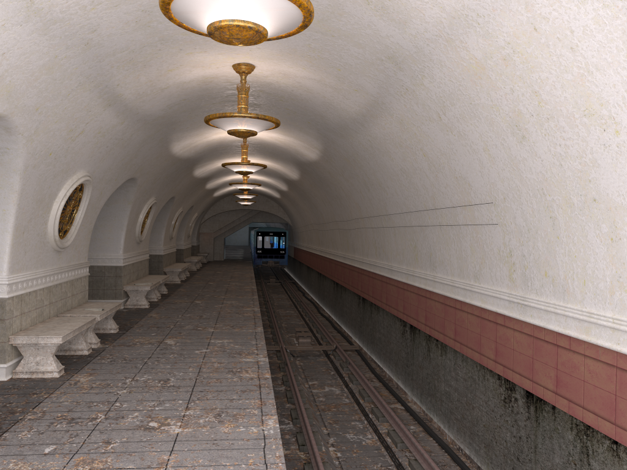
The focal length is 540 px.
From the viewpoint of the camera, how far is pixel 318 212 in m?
18.8

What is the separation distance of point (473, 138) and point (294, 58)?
2.48 metres

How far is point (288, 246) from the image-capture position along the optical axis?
36.4m

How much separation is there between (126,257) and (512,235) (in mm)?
9566

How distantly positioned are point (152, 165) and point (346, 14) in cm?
742

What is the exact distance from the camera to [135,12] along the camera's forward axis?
4.99 m

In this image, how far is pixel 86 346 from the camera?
25.6 ft

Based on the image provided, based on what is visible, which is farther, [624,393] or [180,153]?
[180,153]

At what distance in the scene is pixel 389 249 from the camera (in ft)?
34.6

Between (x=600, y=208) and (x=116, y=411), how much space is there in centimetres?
474

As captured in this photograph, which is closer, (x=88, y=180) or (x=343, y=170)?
(x=88, y=180)

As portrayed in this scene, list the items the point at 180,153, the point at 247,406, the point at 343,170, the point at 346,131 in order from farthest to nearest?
the point at 180,153
the point at 343,170
the point at 346,131
the point at 247,406

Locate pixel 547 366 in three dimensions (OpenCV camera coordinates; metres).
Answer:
(2.17, 1.22, 5.04)

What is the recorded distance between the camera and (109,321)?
9477mm

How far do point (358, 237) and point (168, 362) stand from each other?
22.6 ft

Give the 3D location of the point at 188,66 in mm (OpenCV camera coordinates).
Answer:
(-1594, -2147, 6911)

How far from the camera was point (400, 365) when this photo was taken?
1014 cm

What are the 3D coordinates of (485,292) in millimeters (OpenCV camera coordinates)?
(1993, 662, 6279)

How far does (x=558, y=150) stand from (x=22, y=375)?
632 cm

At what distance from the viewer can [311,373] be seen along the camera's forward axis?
11.4 metres

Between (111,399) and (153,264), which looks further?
(153,264)

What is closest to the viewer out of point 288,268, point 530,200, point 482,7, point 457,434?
point 482,7

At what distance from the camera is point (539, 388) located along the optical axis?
516 cm
